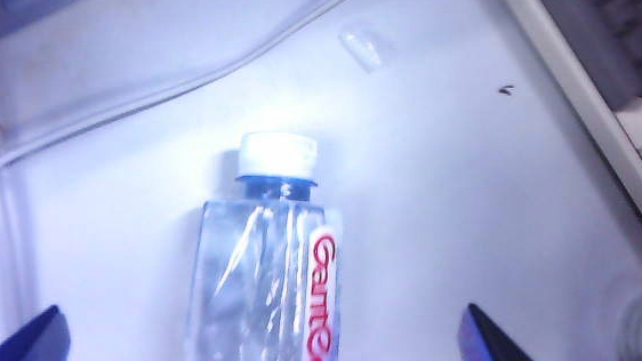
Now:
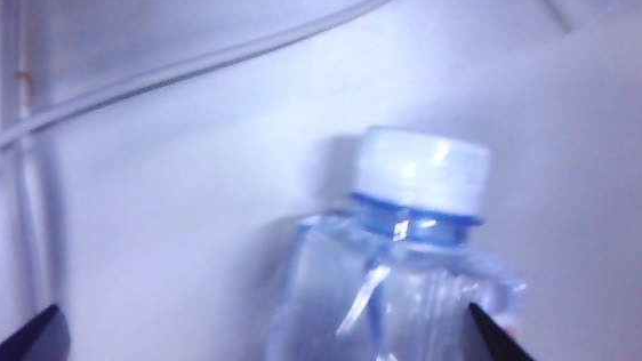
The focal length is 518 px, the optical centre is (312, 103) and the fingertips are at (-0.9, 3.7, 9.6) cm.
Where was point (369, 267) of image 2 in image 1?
[251, 214]
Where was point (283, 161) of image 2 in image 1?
[188, 171]
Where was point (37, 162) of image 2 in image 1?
[12, 186]
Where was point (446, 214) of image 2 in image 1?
[294, 178]
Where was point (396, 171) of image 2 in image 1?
[263, 157]
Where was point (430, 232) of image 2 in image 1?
[286, 192]
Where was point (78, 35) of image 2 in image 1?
[36, 95]
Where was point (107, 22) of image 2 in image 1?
[57, 84]
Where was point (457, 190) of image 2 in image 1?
[299, 163]
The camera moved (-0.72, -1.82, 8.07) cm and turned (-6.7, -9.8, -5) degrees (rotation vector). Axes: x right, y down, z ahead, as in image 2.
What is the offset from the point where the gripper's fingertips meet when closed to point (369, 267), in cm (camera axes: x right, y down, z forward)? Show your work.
Match in image 1: (251, 214)
Lens distortion: small
Without the rotation = (251, 214) rotated by (6.7, 9.8, 5) degrees = (334, 150)
Parallax in y = 150 - 267 = -117 px
Pixels from centre = 150 - 103 = 47 px
Depth = (focal length · move down - pixels from centre · move ahead) / parallax = (518 · (-1.82) - 47 · 8.07) / (-117) = (-942.76 - 379.29) / (-117) = -1322.05 / (-117) = 11.3 cm
Right of the camera = (x - centre x) · depth / focal length = (369 - 312) · 11.3 / 518 = 1.2 cm
Down from the camera = (y - centre y) · depth / focal length = (267 - 103) · 11.3 / 518 = 3.6 cm
From the fingertips = (right, down, depth) - fingertips = (1.2, 3.6, 11.3) - (-0.9, 3.7, 9.6) = (2.1, -0.1, 1.7) cm
Between the fingers? no
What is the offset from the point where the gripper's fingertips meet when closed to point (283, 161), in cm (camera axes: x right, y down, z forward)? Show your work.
Match in image 1: (188, 171)
Lens distortion: small
Without the rotation = (188, 171) rotated by (6.7, 9.8, 5) degrees = (277, 102)
Parallax in y = 102 - 161 = -59 px
Pixels from centre = 102 - 103 = -1 px
Depth = (focal length · move down - pixels from centre · move ahead) / parallax = (518 · (-1.82) - (-1) · 8.07) / (-59) = (-942.76 - (-8.07)) / (-59) = -934.69 / (-59) = 15.8 cm
Right of the camera = (x - centre x) · depth / focal length = (283 - 312) · 15.8 / 518 = -0.9 cm
Down from the camera = (y - centre y) · depth / focal length = (161 - 103) · 15.8 / 518 = 1.8 cm
From the fingertips = (right, down, depth) - fingertips = (-0.9, 1.8, 15.8) - (-0.9, 3.7, 9.6) = (0.0, -1.9, 6.2) cm
Between the fingers? no
